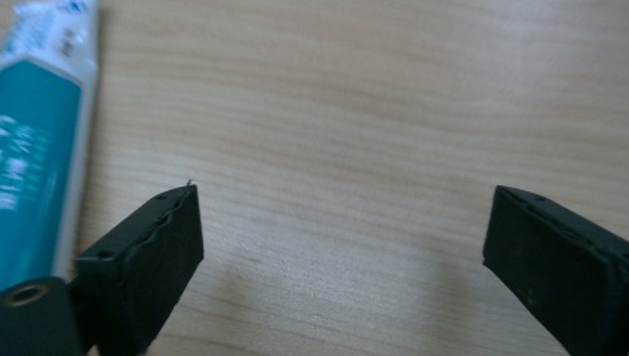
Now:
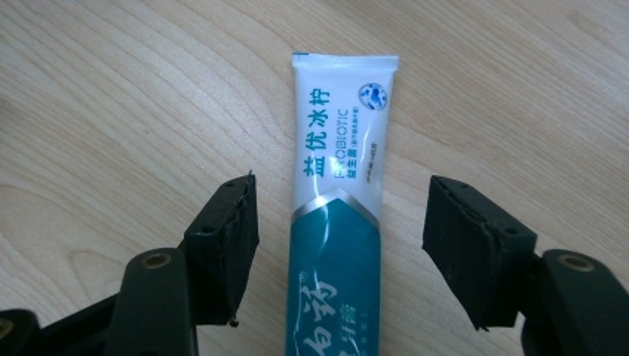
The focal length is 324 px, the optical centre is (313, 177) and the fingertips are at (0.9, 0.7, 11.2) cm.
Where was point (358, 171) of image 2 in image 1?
[47, 45]
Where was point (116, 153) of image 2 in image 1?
out of view
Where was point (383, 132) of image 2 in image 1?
[85, 28]
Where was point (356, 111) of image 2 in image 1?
[49, 12]
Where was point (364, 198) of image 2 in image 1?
[57, 61]
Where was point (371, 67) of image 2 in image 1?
out of view
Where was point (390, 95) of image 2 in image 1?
[95, 11]
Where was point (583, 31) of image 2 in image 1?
out of view
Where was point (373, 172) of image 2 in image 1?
[76, 52]
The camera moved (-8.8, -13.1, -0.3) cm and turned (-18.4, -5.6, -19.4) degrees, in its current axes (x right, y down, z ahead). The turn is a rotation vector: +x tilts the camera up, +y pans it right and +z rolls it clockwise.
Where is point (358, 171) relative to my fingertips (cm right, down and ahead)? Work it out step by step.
Same point in image 1: (47, 45)
Lens distortion: small
With the camera's turn undone = (47, 45) rotated by (18.4, 5.6, 19.4) degrees = (123, -182)
Parallax in y = -182 - 171 = -353 px
Pixels from centre = -182 - 177 = -359 px
Depth = (focal length * move down - pixels from centre * move ahead) / parallax = (324 * (-13.1) - (-359) * (-0.3)) / (-353) = (-4244.4 - 107.7) / (-353) = -4352.1 / (-353) = 12.3 cm
Right of the camera = (x - centre x) * depth / focal length = (358 - 313) * 12.3 / 324 = 1.7 cm
Down from the camera = (y - centre y) * depth / focal length = (171 - 177) * 12.3 / 324 = -0.2 cm
From the fingertips = (right, down, depth) - fingertips = (1.7, -0.2, 12.3) - (0.9, 0.7, 11.2) = (0.8, -0.9, 1.1) cm
Between the fingers? maybe
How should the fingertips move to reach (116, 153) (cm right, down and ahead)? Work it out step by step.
Same point in image 1: out of view, so can't triangulate
Depth ~ 14.1 cm
Right of the camera = (x - centre x) * depth / focal length = (116 - 313) * 14.1 / 324 = -8.6 cm
Down from the camera = (y - centre y) * depth / focal length = (153 - 177) * 14.1 / 324 = -1.0 cm
From the fingertips = (right, down, depth) - fingertips = (-8.6, -1.0, 14.1) - (0.9, 0.7, 11.2) = (-9.5, -1.7, 2.9) cm
Between the fingers? no
